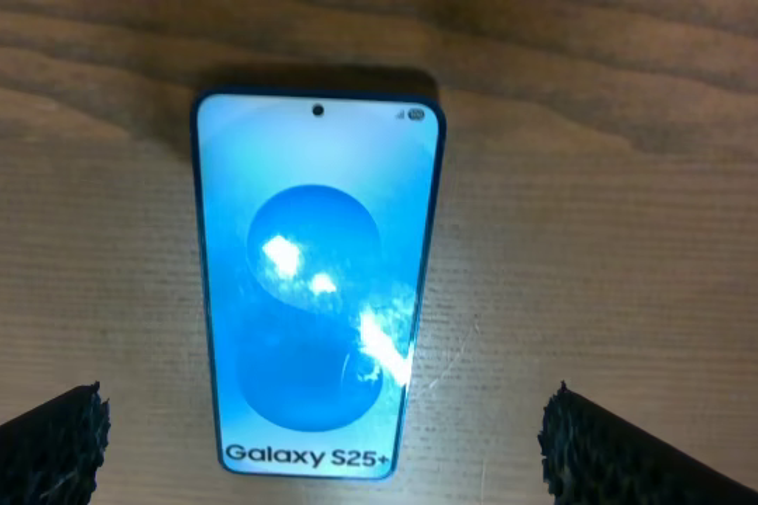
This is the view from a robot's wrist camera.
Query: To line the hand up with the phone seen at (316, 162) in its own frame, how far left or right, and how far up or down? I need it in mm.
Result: 3 mm left; 36 mm up.
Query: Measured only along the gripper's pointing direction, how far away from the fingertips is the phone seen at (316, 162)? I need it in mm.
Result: 66 mm.
